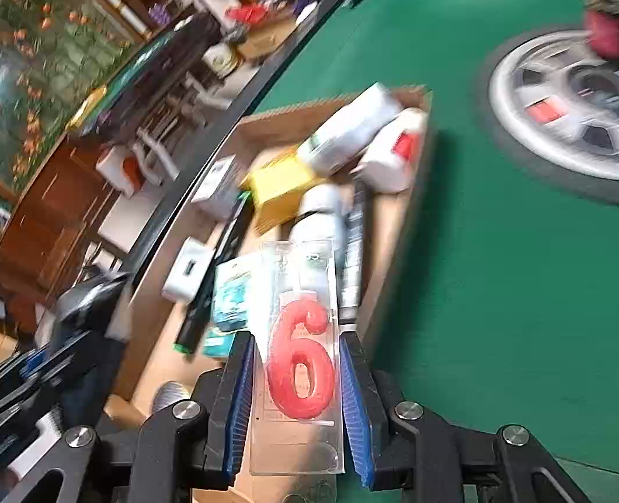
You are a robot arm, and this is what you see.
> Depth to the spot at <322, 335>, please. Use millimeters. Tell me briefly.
128 mm from the camera.
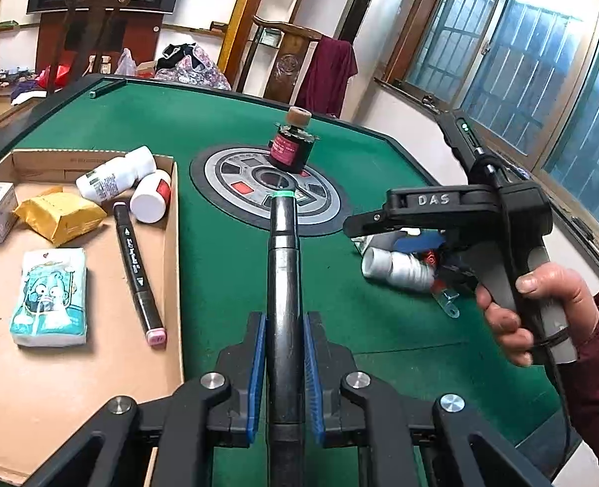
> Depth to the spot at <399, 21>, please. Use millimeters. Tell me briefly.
1642 mm from the camera.
